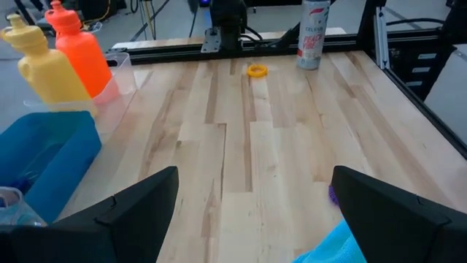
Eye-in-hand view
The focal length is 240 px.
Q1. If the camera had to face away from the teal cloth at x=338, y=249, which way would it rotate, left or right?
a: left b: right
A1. a

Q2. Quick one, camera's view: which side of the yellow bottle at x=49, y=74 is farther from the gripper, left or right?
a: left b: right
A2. a

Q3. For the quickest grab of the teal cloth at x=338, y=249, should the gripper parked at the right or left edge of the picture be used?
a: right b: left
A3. a

